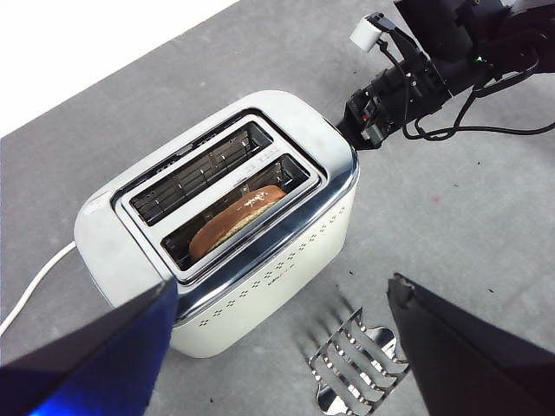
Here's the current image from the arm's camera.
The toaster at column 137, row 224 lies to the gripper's left.
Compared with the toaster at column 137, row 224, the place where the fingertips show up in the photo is lower.
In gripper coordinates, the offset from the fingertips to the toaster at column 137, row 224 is 12.7 centimeters to the left, 6.1 centimeters down and 19.9 centimeters forward.
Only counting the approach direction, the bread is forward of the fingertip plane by 21.0 centimeters.
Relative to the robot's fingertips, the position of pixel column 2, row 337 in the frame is lower.
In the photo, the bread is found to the left of the gripper.
